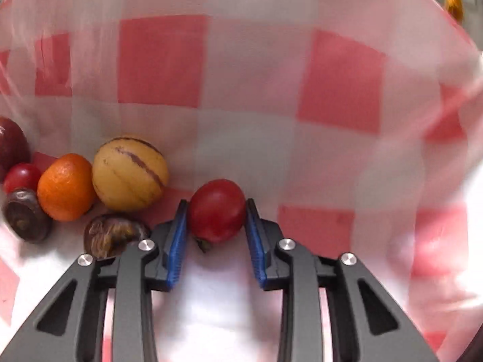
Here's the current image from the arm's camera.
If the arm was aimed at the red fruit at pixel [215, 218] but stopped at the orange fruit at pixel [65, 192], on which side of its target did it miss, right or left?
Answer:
left
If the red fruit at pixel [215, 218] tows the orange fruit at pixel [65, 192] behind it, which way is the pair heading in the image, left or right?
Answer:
right
